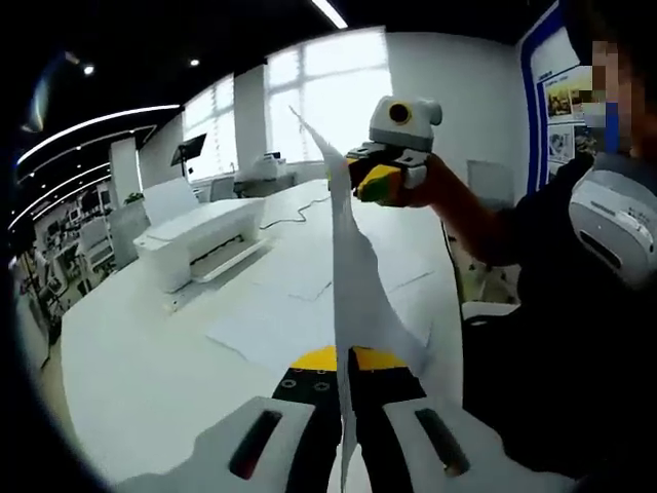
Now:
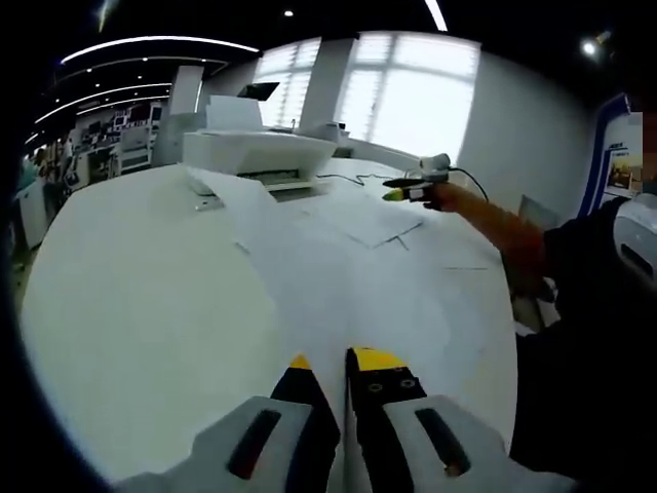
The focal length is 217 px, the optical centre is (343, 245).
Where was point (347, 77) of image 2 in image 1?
[268, 104]
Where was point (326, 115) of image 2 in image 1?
[260, 148]
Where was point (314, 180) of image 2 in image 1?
[260, 236]
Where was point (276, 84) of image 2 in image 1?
[204, 136]
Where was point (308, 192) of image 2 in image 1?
[256, 255]
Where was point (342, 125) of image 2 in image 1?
[277, 155]
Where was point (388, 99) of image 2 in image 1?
[312, 113]
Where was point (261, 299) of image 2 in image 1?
[239, 379]
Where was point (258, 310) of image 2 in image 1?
[239, 388]
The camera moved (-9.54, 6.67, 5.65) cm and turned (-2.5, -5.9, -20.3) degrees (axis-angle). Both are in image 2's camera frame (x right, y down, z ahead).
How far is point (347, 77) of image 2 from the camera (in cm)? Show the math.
Same point in image 1: (268, 104)
Lens distortion: too large to triangulate
Estimated depth ≈ 232.7 cm
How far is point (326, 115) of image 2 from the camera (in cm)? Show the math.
Same point in image 1: (260, 148)
Lens distortion: too large to triangulate
Estimated depth ≈ 266.6 cm
